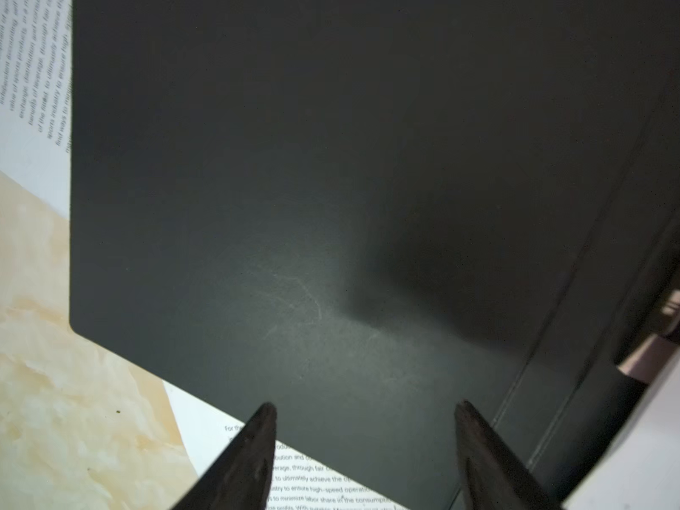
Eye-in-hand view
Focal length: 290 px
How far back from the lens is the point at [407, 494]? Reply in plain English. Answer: Around 14 cm.
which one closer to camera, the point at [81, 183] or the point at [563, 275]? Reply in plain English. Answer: It looks like the point at [563, 275] is nearer.
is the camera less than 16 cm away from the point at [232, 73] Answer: yes
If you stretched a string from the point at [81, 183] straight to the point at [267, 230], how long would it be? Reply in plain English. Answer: Around 11 cm.
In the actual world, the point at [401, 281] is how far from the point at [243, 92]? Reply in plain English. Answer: 10 cm or so.
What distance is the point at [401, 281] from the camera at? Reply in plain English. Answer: About 12 cm.
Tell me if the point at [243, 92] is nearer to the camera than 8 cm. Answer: no
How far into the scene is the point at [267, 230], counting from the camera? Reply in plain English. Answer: Around 13 cm.
